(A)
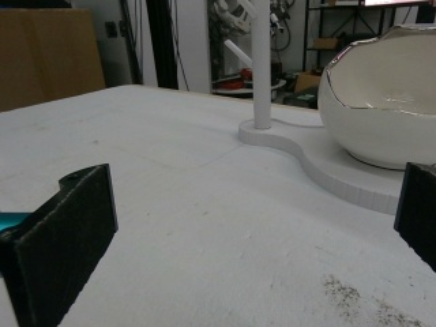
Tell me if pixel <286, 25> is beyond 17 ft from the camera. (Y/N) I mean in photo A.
N

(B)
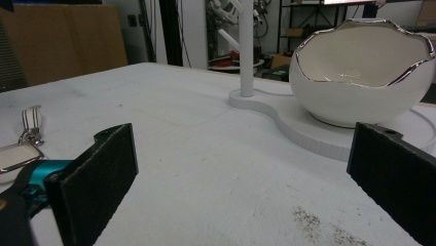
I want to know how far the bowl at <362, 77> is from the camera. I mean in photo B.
~0.9 ft

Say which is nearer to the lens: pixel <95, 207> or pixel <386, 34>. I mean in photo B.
pixel <95, 207>

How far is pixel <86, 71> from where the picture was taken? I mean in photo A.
~6.2 ft

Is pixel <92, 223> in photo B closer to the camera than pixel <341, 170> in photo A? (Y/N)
Y

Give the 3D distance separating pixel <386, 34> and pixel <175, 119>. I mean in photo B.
~0.9 ft

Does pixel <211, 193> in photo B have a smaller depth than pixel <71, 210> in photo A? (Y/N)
N

